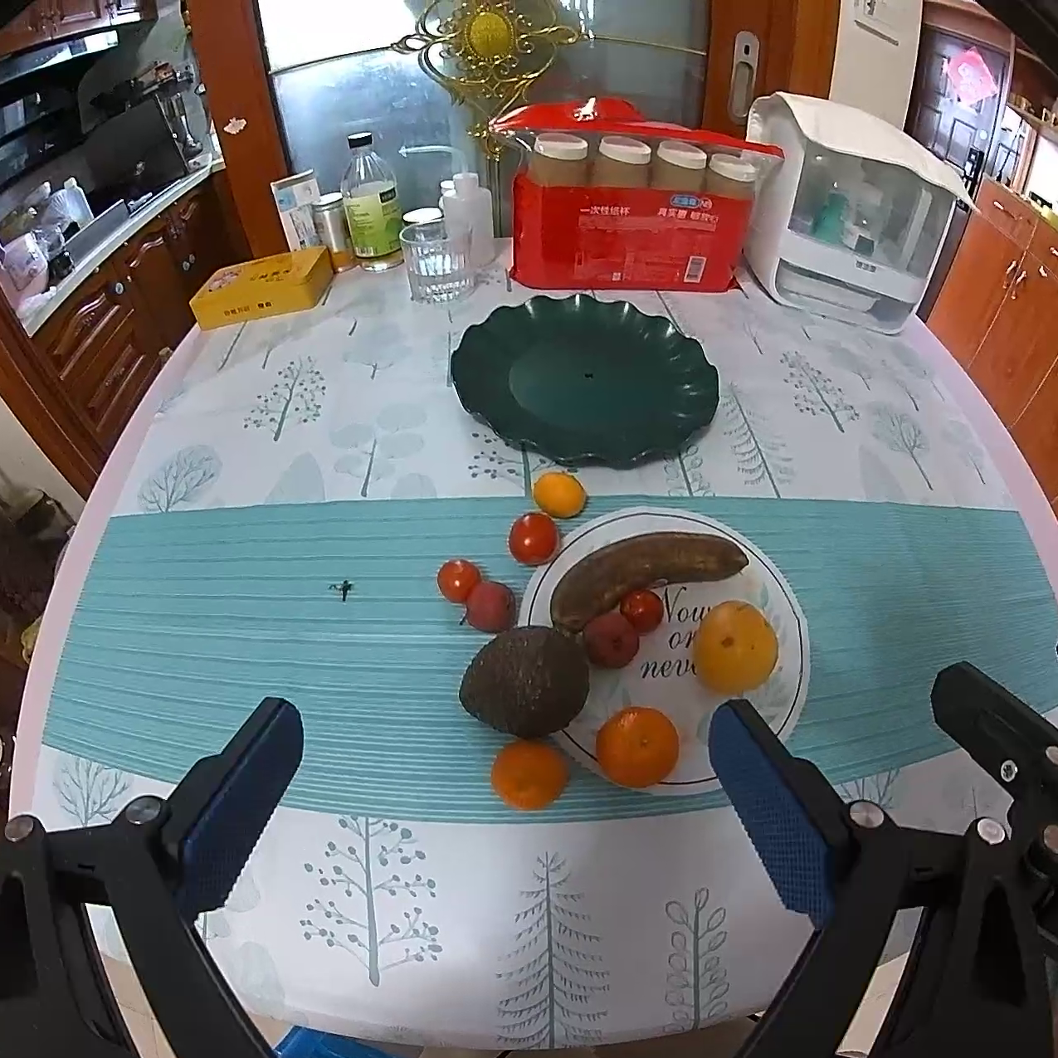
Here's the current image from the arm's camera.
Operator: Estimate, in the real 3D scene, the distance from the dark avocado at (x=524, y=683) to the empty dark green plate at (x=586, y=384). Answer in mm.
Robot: It comes to 296 mm.
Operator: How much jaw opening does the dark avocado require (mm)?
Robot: I'd estimate 65 mm.
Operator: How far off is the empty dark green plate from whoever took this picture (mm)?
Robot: Somewhere near 438 mm.
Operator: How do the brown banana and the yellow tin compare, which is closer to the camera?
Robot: the brown banana
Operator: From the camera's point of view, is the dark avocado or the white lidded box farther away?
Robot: It would be the white lidded box.
